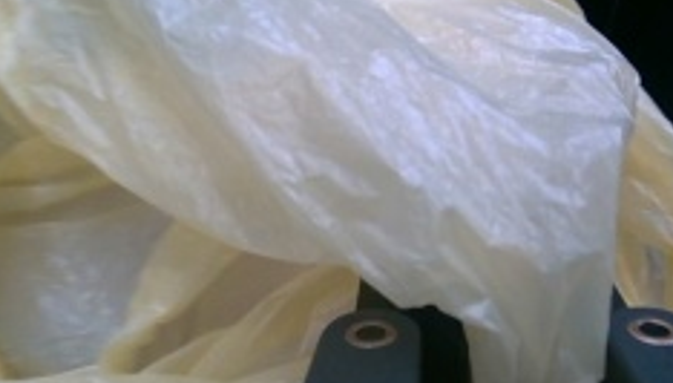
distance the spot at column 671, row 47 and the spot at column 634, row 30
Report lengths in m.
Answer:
0.10 m
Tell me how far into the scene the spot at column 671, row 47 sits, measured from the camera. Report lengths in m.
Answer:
1.40 m
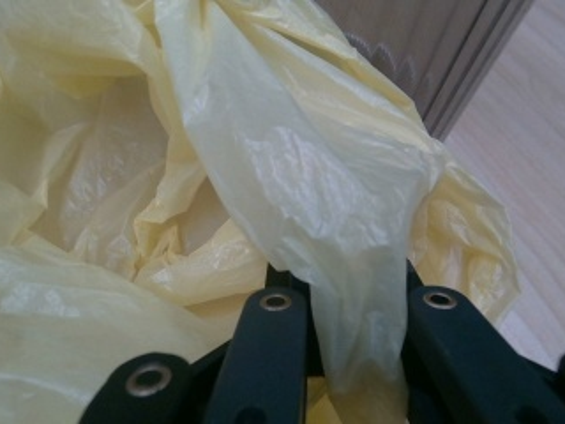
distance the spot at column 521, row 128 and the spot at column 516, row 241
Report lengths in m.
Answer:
0.10 m
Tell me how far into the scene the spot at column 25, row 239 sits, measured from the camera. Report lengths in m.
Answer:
0.18 m
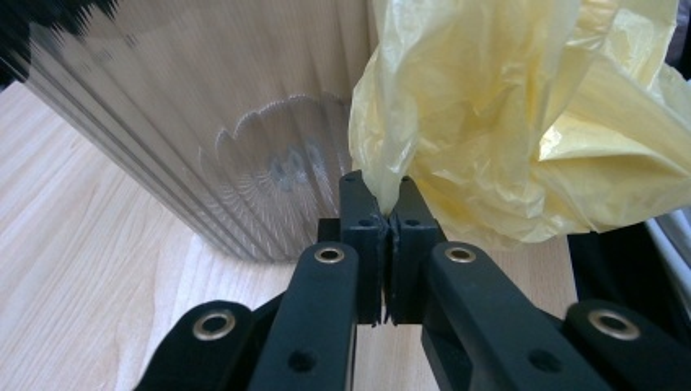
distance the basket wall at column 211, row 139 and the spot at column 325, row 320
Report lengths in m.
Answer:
0.11 m
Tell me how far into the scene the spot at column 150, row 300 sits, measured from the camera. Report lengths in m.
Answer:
0.22 m
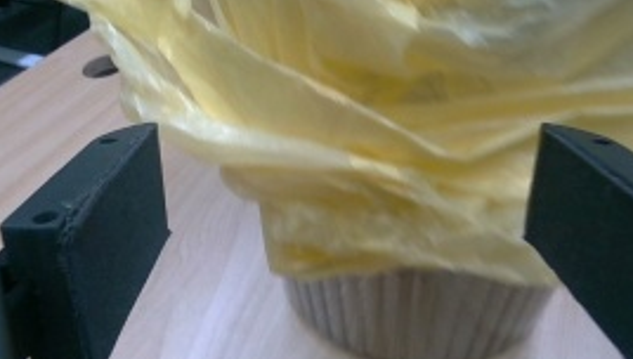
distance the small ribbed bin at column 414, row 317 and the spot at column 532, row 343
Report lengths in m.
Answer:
0.08 m
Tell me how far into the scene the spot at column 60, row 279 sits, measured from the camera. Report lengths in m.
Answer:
0.07 m
